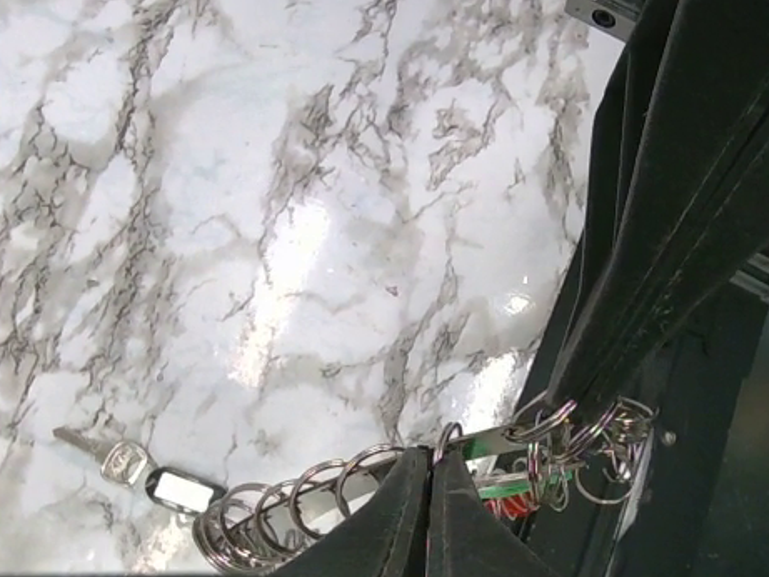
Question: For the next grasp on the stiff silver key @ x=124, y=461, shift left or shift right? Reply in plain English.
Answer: Relative to the gripper, the stiff silver key @ x=124, y=461 is on the left.

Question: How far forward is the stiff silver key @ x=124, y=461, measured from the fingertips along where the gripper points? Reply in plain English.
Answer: The fingertips would draw level with the stiff silver key @ x=124, y=461 after a forward move of 12.5 centimeters.

